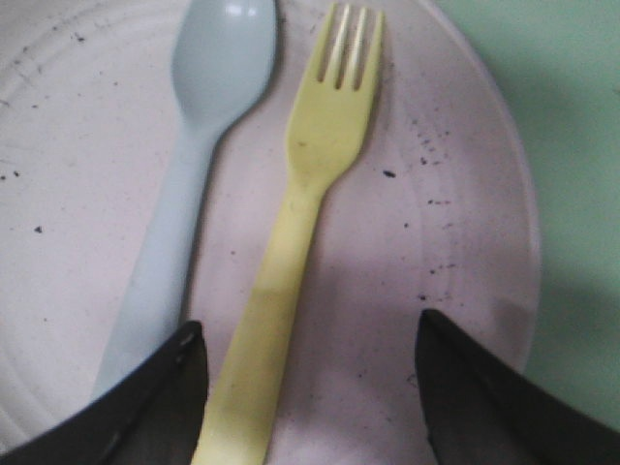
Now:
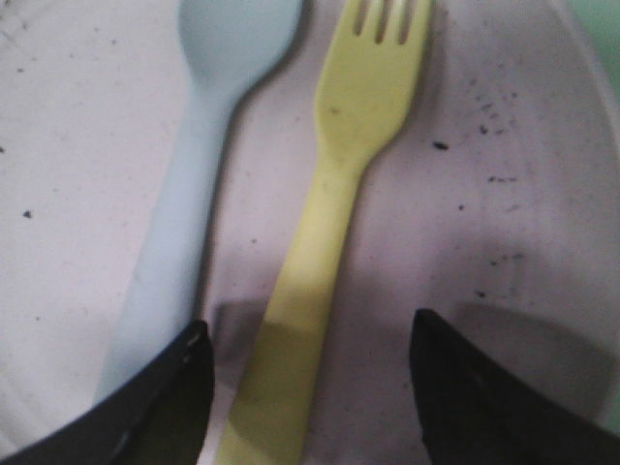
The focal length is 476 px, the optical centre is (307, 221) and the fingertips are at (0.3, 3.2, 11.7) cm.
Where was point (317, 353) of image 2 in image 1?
[286, 348]
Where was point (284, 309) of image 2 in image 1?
[257, 311]
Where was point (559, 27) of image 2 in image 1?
[478, 79]
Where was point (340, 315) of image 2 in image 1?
[305, 315]
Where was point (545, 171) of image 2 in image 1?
[472, 196]
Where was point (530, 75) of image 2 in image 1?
[459, 117]
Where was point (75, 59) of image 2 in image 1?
[82, 98]
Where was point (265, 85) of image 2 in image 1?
[244, 122]
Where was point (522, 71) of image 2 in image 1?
[453, 114]
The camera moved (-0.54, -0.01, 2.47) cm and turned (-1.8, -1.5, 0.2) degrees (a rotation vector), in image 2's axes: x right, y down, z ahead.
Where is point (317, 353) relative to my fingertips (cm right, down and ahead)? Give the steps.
In image 1: (286, 348)
Lens distortion: small
With the camera's turn undone = (286, 348) rotated by (1.8, 1.5, -0.2) degrees = (299, 332)
Shift in y = 332 - 353 = -21 px
Pixels from centre = 332 - 221 = 111 px
Depth = (focal length * move down - pixels from centre * move ahead) / shift = (476 * (-0.01) - 111 * 2.47) / (-21) = (-4.76 - 274.17) / (-21) = -278.93 / (-21) = 13.3 cm
Right of the camera = (x - centre x) * depth / focal length = (317 - 307) * 13.3 / 476 = 0.3 cm
Down from the camera = (y - centre y) * depth / focal length = (353 - 221) * 13.3 / 476 = 3.7 cm
From the fingertips = (right, down, depth) - fingertips = (0.3, 3.7, 13.3) - (0.3, 3.2, 11.7) = (0.0, 0.5, 1.6) cm
Between the fingers? maybe
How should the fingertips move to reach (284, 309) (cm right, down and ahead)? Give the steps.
In image 1: (257, 311)
Lens distortion: small
With the camera's turn undone = (257, 311) rotated by (1.8, 1.5, -0.2) degrees = (270, 296)
Shift in x = 270 - 284 = -14 px
Pixels from centre = 270 - 307 = -37 px
Depth = (focal length * move right - pixels from centre * move ahead) / shift = (476 * (-0.54) - (-37) * 2.47) / (-14) = (-257.04 - (-91.39)) / (-14) = -165.65 / (-14) = 11.8 cm
Right of the camera = (x - centre x) * depth / focal length = (284 - 307) * 11.8 / 476 = -0.6 cm
Down from the camera = (y - centre y) * depth / focal length = (309 - 221) * 11.8 / 476 = 2.2 cm
From the fingertips = (right, down, depth) - fingertips = (-0.6, 2.2, 11.8) - (0.3, 3.2, 11.7) = (-0.9, -1.0, 0.1) cm
Between the fingers? maybe
